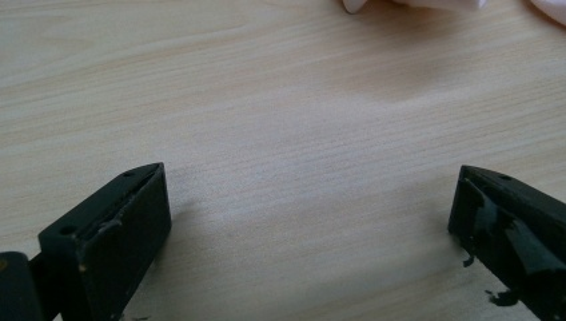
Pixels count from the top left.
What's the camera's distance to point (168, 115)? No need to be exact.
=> 12 cm.
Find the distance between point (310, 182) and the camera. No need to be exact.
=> 10 cm.
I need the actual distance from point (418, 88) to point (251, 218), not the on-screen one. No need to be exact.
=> 9 cm.
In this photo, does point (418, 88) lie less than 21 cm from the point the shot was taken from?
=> Yep.
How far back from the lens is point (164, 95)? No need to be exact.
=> 12 cm.
